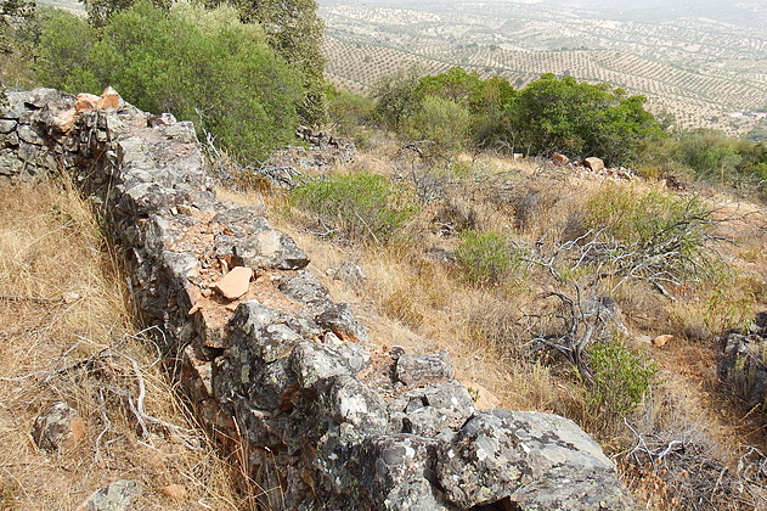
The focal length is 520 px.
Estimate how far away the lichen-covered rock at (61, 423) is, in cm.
303.7
